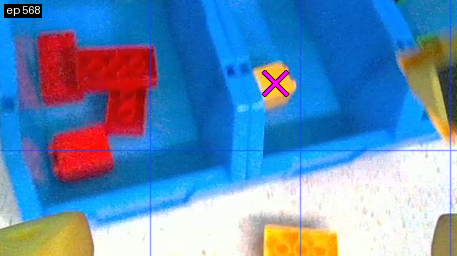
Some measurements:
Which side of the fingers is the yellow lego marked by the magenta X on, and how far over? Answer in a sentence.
Relative to the jaws, the side-to-side position of the yellow lego marked by the magenta X is 1.3 centimeters to the right.
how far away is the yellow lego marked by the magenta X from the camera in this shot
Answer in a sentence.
The depth at the yellow lego marked by the magenta X is 40.1 centimeters.
